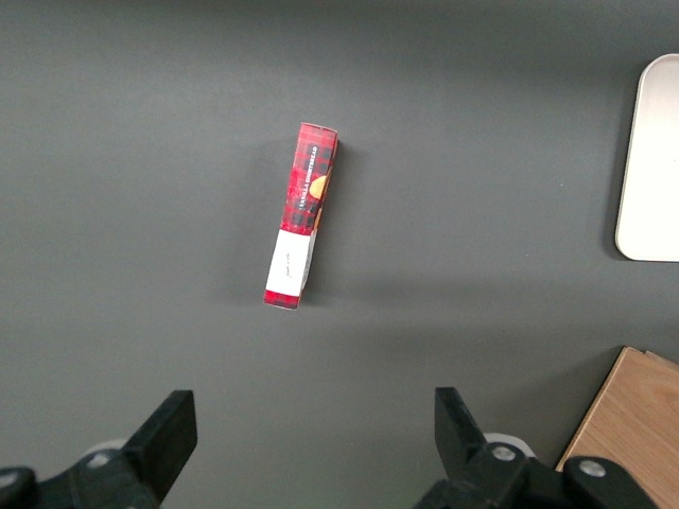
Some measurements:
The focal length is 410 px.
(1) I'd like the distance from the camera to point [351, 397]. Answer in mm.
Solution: 592 millimeters
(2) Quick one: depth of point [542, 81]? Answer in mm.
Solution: 514 millimeters
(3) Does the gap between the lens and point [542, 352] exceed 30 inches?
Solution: No
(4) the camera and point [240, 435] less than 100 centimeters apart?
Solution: Yes
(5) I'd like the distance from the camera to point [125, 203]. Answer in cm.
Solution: 53.3 centimeters
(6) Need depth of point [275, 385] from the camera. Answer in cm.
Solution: 58.6 centimeters
